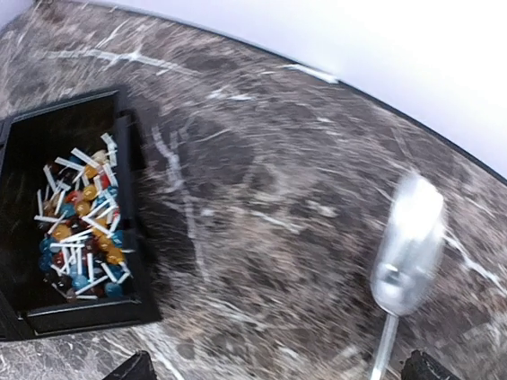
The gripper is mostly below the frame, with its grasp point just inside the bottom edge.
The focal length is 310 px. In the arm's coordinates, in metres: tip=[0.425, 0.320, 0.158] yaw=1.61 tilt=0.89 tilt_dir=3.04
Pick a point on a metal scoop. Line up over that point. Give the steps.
Metal scoop: pixel (411, 246)
Going straight down, the gripper lands at: (248, 357)
Gap right in the picture: about 0.120 m
Gap up in the picture: about 0.080 m
Picture right, in the arm's axes = (cos(yaw), sin(yaw)) = (cos(1.61), sin(1.61)) = (-0.039, 0.999)
Picture up, in the arm's axes = (-sin(yaw), cos(yaw)) = (-0.999, -0.039)
Move = gap right * picture right + gap up * picture up = 0.120 * (-0.039, 0.999) + 0.080 * (-0.999, -0.039) = (-0.085, 0.117) m
New position = tip + move = (0.425, 0.320) + (-0.085, 0.117) = (0.340, 0.437) m
Length of the move = sqrt((-0.085)^2 + 0.117^2) = 0.145 m
Lined up before the move (within 0.02 m)? 0.145 >= 0.02, so no
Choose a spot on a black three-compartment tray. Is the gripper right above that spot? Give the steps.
Black three-compartment tray: pixel (42, 134)
Going straight down, the gripper lands at: (248, 357)
Gap right in the picture: about -0.196 m
Gap up in the picture: about 0.159 m
Picture right, in the arm's axes = (cos(yaw), sin(yaw)) = (cos(1.61), sin(1.61)) = (-0.039, 0.999)
Picture up, in the arm's axes = (-sin(yaw), cos(yaw)) = (-0.999, -0.039)
Move = gap right * picture right + gap up * picture up = -0.196 * (-0.039, 0.999) + 0.159 * (-0.999, -0.039) = (-0.151, -0.202) m
New position = tip + move = (0.425, 0.320) + (-0.151, -0.202) = (0.274, 0.118) m
Length of the move = sqrt((-0.151)^2 + (-0.202)^2) = 0.252 m
Lined up (within 0.02 m)? 0.252 >= 0.02, so no
